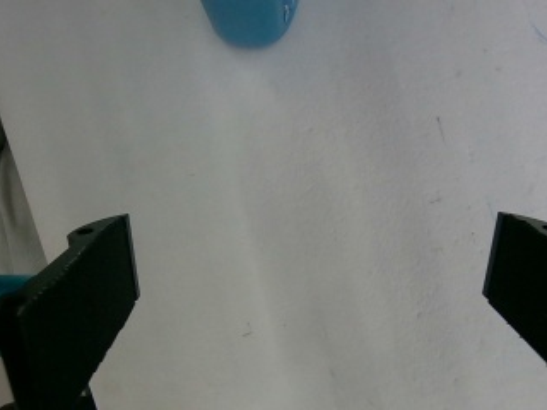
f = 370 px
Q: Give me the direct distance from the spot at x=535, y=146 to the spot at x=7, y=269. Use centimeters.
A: approx 40.5 cm
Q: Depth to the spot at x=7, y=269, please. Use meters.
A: It's 0.321 m away.
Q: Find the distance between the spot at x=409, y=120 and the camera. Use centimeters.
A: It's roughly 20.6 cm from the lens.
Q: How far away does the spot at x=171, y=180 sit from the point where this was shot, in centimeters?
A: Its depth is about 21.1 cm.
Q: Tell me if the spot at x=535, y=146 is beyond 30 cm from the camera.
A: no
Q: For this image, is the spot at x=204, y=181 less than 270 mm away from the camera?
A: yes
